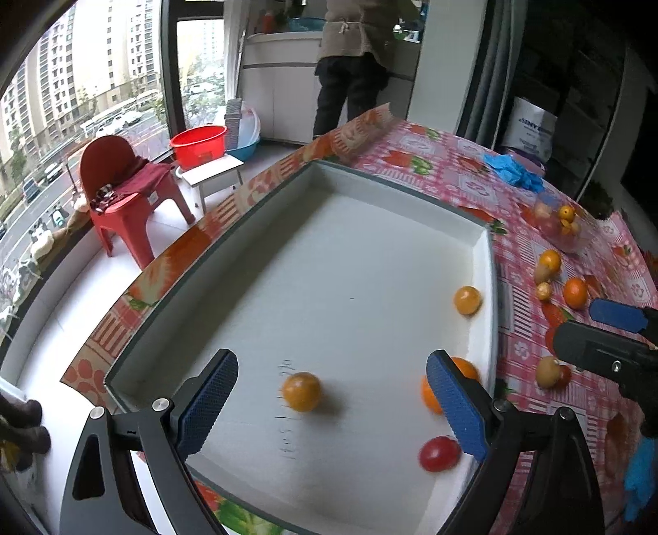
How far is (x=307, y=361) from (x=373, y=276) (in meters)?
0.089

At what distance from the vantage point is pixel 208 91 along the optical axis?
129.3 cm

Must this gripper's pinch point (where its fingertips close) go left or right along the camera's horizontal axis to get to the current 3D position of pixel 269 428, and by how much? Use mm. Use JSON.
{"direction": "left", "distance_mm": 36}

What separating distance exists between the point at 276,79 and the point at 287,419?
5.664ft

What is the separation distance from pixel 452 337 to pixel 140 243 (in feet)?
3.431

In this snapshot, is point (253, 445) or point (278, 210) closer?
point (253, 445)

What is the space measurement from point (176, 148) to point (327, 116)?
82.5 cm

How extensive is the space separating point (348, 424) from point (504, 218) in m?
0.353

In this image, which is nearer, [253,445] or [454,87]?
[253,445]

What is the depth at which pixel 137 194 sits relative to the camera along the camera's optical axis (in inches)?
26.95

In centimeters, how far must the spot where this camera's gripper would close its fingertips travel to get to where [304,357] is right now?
3.5

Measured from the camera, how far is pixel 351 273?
0.678 ft

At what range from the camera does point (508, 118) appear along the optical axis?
0.864 meters

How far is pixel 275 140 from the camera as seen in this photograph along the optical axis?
5.069 feet

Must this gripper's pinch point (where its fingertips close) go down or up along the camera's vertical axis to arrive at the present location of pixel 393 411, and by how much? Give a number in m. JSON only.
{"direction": "down", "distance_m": 0.045}

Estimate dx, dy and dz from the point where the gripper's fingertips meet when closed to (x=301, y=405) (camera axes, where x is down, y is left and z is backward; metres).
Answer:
(0.031, 0.016, 0.008)

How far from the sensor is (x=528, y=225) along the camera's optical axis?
31.0 cm

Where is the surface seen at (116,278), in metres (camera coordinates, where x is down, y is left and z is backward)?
(-0.014, 0.949, -0.817)

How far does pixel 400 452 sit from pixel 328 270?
0.477 ft

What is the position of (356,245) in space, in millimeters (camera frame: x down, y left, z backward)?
(-33, -22, -228)

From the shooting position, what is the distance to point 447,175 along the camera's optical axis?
36.4 cm

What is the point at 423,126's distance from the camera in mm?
549

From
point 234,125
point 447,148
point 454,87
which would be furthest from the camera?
point 234,125

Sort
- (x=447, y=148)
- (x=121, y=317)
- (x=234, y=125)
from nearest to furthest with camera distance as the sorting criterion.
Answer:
(x=121, y=317) < (x=447, y=148) < (x=234, y=125)

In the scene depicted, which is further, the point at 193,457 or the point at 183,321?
the point at 183,321

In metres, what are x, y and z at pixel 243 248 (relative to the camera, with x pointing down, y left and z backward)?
(-0.028, 0.075, -0.205)

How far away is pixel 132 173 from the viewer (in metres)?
0.775
